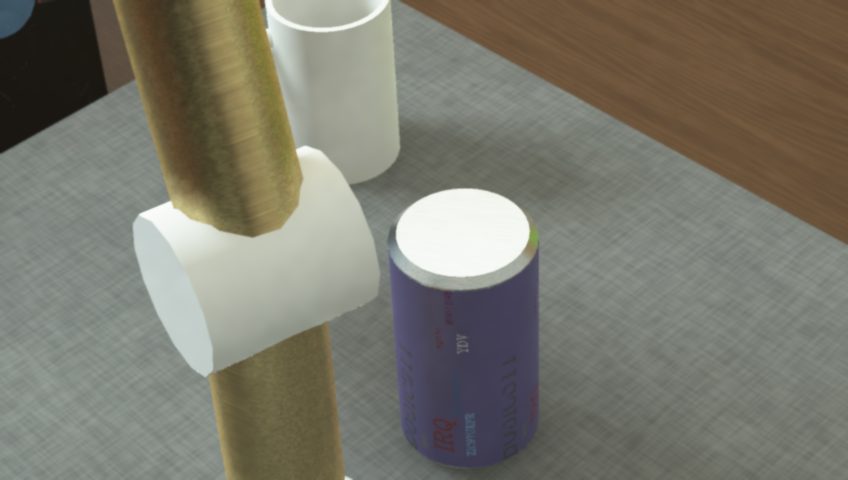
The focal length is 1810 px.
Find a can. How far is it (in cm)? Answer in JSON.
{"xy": [466, 326], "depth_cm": 78.2}
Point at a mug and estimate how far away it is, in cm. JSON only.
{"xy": [338, 80], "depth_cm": 96.1}
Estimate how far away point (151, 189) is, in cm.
101.3
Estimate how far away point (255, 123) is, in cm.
62.7
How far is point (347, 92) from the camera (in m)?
0.968
